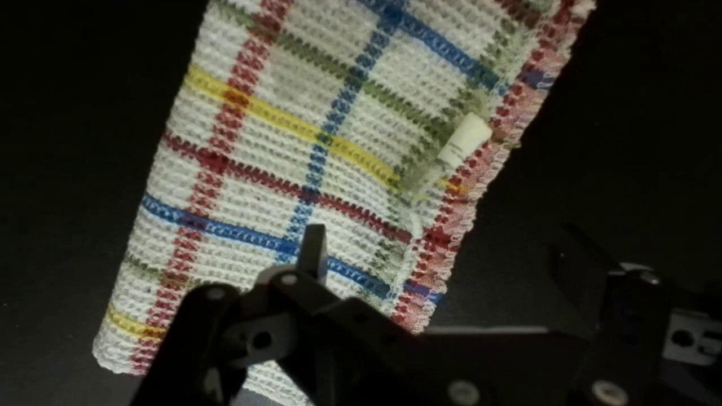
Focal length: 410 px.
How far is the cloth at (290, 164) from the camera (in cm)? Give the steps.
Actual size ≈ 14.4 cm
Edge pixels: (167, 121), (470, 227)
Apparent size = √((470 − 167)² + (227 − 121)²) = 321 px
Depth = focal length × actual size / apparent size = 410 × 14.4 / 321 = 18.4 cm
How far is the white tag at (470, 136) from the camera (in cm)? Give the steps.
Actual size ≈ 2.4 cm
Edge pixels: (450, 164), (482, 120)
Apparent size = √((482 − 450)² + (164 − 120)²) = 54 px
Depth = focal length × actual size / apparent size = 410 × 2.4 / 54 = 18.2 cm
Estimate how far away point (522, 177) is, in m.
0.19
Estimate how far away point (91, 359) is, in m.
0.22
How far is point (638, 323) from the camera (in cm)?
9.0
